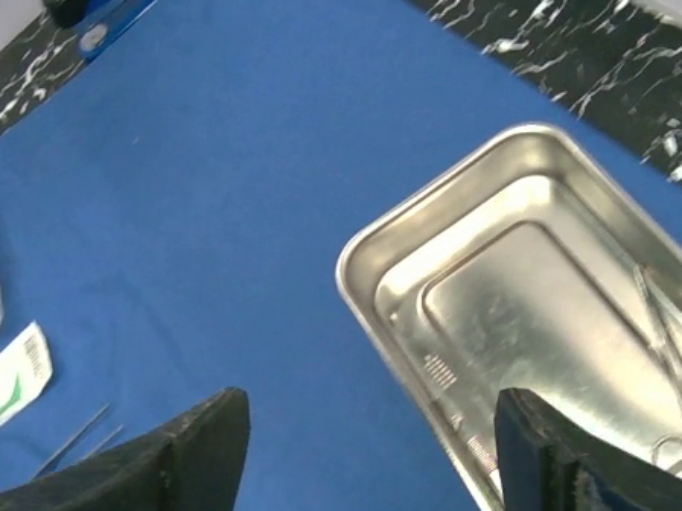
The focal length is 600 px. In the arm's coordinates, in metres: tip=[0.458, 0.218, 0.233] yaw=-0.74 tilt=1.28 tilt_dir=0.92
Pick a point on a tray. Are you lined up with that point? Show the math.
Tray: pixel (490, 283)
Going straight down, the gripper lands at: (473, 484)
Offset right in the picture ≈ 0.012 m
Offset up in the picture ≈ 0.126 m
Picture right, in the arm's axes = (cos(yaw), sin(yaw)) = (cos(-0.74), sin(-0.74)) = (0.738, -0.674)
Picture up, in the arm's axes = (-sin(yaw), cos(yaw)) = (0.674, 0.738)
Move = offset right * picture right + offset up * picture up = 0.012 * (0.738, -0.674) + 0.126 * (0.674, 0.738) = (0.094, 0.085) m
New position = tip + move = (0.458, 0.218) + (0.094, 0.085) = (0.552, 0.303) m
Distance to move = sqrt(0.094^2 + 0.085^2) = 0.127 m
Lined up (within 0.02 m)? 0.127 >= 0.02, so no
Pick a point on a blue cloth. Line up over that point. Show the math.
Blue cloth: pixel (166, 215)
Going straight down, the gripper lands at: (473, 484)
Offset right in the picture ≈ -0.231 m
Offset up in the picture ≈ 0.218 m
Picture right, in the arm's axes = (cos(yaw), sin(yaw)) = (cos(-0.74), sin(-0.74)) = (0.738, -0.674)
Picture up, in the arm's axes = (-sin(yaw), cos(yaw)) = (0.674, 0.738)
Move = offset right * picture right + offset up * picture up = -0.231 * (0.738, -0.674) + 0.218 * (0.674, 0.738) = (-0.024, 0.317) m
New position = tip + move = (0.458, 0.218) + (-0.024, 0.317) = (0.434, 0.535) m
Distance to move = sqrt((-0.024)^2 + 0.317^2) = 0.318 m
Lined up before the move (within 0.02 m)? 0.318 >= 0.02, so no
